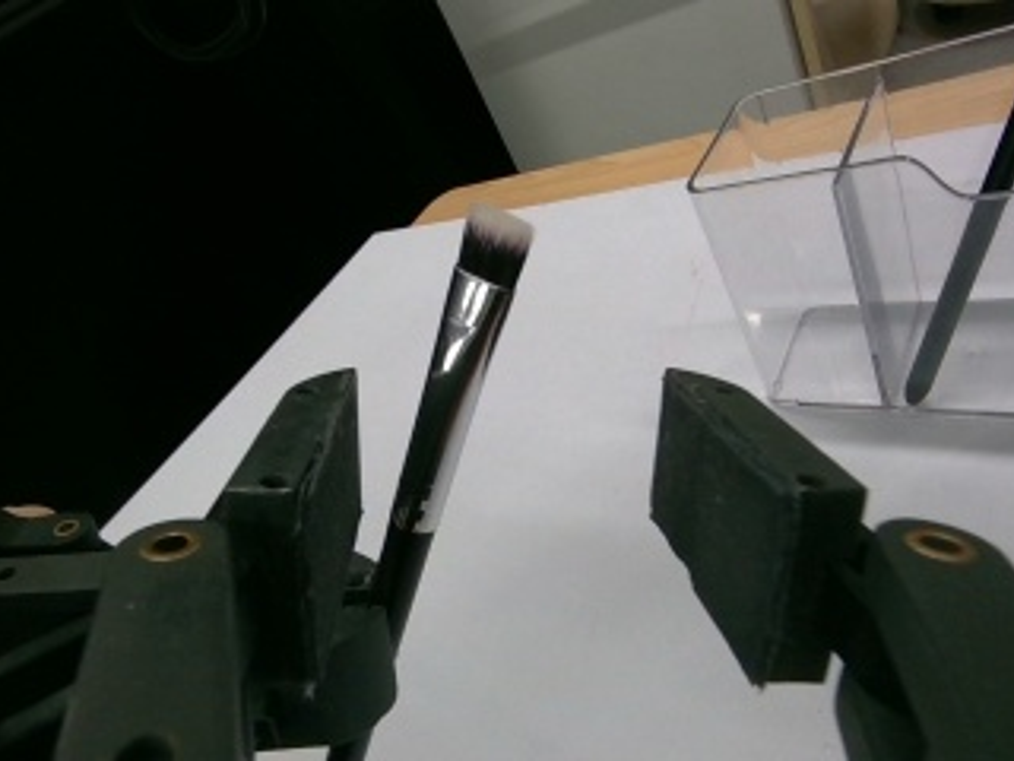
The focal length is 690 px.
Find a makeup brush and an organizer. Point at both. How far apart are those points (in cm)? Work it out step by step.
Makeup brush: pixel (499, 233), depth: about 8.8 cm
Organizer: pixel (834, 182), depth: about 18.8 cm
Gap across the image: about 10.6 cm
Depth gap = 18.8 - 8.8 = 10.0 cm
Distance = sqrt(gap across the image^2 + depth gap^2) = sqrt(10.6^2 + 10.0^2) = 14.6 cm
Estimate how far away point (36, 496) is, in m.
1.150
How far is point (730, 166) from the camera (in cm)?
23.3
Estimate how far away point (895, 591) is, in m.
0.064
